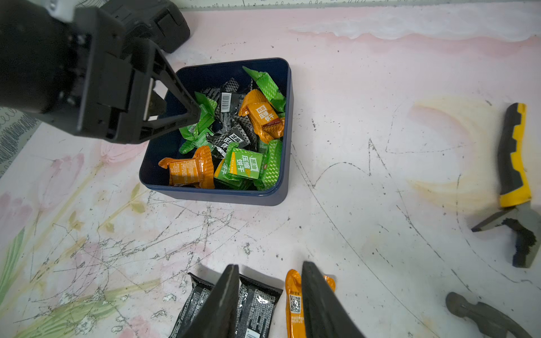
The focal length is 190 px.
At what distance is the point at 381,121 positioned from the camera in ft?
0.872

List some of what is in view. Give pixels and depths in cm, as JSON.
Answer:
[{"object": "hammer", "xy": [483, 316], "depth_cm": 16.6}]

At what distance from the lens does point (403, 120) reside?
0.261 meters

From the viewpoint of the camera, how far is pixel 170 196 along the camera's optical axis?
0.283 meters

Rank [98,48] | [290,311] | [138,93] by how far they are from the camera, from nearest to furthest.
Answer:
[98,48] → [138,93] → [290,311]

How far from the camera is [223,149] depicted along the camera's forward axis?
9.88 inches

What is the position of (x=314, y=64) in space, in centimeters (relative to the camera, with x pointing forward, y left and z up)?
(32.8, -8.2, 16.3)

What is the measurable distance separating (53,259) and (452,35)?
693mm

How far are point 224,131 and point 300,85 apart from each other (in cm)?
14.6

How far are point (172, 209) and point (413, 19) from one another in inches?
19.23

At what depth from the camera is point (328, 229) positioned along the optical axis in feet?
0.751

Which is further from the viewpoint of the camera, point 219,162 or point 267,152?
point 219,162

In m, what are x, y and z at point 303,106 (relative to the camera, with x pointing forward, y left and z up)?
(0.301, -0.057, 0.089)

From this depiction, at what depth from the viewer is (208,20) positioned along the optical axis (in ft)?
1.437

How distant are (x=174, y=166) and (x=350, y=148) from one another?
246 millimetres

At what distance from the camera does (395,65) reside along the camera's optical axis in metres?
0.296

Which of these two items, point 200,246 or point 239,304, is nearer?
point 239,304

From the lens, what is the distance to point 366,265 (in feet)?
0.683
